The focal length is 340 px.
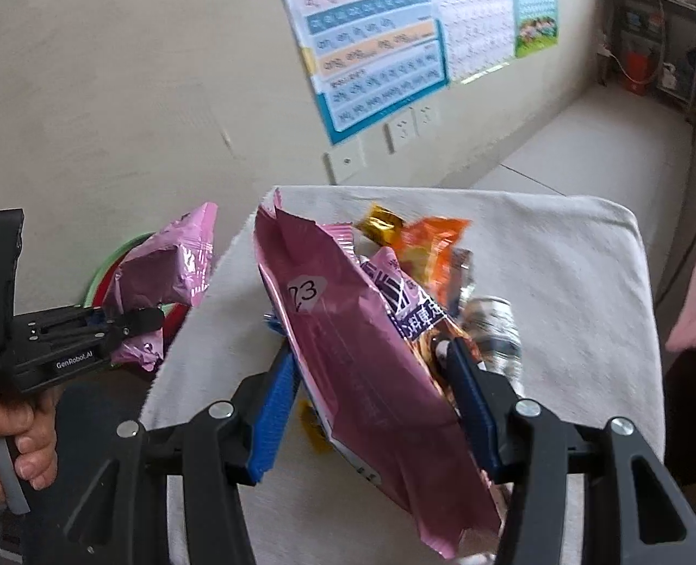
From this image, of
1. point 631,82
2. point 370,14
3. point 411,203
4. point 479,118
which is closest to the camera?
point 411,203

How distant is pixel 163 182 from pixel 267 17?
334 mm

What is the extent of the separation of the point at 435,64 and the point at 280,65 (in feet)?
1.373

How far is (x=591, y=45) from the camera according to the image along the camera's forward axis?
3.567ft

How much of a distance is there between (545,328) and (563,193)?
0.914 meters

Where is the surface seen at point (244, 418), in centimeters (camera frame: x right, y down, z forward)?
(-2.7, 3.5, 7.9)

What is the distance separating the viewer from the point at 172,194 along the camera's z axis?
1.703ft

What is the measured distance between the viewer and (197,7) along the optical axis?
346mm

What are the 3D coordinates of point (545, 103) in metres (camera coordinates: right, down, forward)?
(0.830, -0.755, 1.089)

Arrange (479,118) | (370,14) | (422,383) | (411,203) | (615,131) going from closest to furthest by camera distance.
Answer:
(422,383) → (411,203) → (370,14) → (479,118) → (615,131)

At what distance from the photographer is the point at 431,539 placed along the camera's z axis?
3.81 inches

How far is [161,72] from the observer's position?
0.384 m

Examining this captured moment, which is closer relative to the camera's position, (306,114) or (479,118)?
(306,114)

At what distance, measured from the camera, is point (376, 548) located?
20.4cm

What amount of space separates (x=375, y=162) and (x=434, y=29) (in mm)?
375

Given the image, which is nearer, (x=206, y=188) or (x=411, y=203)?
(x=411, y=203)

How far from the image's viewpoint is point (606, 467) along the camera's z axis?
0.165ft

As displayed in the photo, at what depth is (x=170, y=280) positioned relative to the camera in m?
0.183

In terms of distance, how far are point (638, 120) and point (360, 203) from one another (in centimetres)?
172.2

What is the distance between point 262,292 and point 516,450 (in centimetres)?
35.9

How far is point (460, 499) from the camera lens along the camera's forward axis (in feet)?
0.313

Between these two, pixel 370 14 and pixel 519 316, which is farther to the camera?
pixel 370 14

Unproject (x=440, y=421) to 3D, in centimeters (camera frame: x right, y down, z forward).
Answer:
(2.8, 4.5, 9.7)
